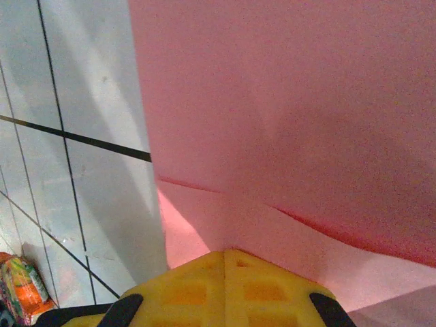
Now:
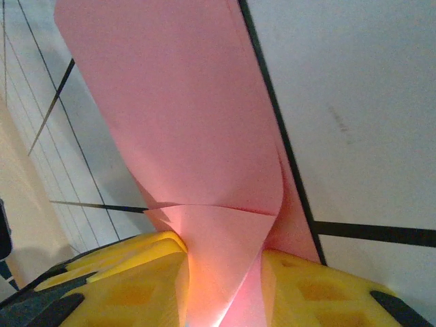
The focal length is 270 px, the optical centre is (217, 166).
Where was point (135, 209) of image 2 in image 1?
[128, 151]
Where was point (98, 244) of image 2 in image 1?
[28, 178]
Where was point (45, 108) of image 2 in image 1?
out of view
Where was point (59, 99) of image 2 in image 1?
out of view
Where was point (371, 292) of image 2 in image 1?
on the gripper
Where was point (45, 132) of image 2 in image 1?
out of view
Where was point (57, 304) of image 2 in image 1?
on the gripper
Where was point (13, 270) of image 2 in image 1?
out of view
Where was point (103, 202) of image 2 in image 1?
[61, 127]
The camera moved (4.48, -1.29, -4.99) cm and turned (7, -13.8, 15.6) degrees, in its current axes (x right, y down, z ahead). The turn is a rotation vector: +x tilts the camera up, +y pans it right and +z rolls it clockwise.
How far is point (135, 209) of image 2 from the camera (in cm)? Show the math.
Match in image 1: (128, 151)
Lens distortion: small
With the camera's turn undone = (128, 151) rotated by (-7, 13.8, -15.6) degrees = (199, 199)
Shift in x = 199 - 135 = 64 px
Pixels from centre = 199 - 217 = -18 px
Depth = (focal length * move right - pixels from centre * move ahead) / shift = (270 * 4.48 - (-18) * (-4.99)) / 64 = (1209.6 - 89.82) / 64 = 1119.78 / 64 = 17.5 cm
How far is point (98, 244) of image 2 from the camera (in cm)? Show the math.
Match in image 1: (28, 178)
Lens distortion: small
With the camera's turn undone = (28, 178) rotated by (-7, 13.8, -15.6) degrees = (122, 245)
Shift in x = 122 - 98 = 24 px
Pixels from centre = 122 - 217 = -95 px
Depth = (focal length * move right - pixels from centre * move ahead) / shift = (270 * 4.48 - (-95) * (-4.99)) / 24 = (1209.6 - 474.05) / 24 = 735.55 / 24 = 30.6 cm
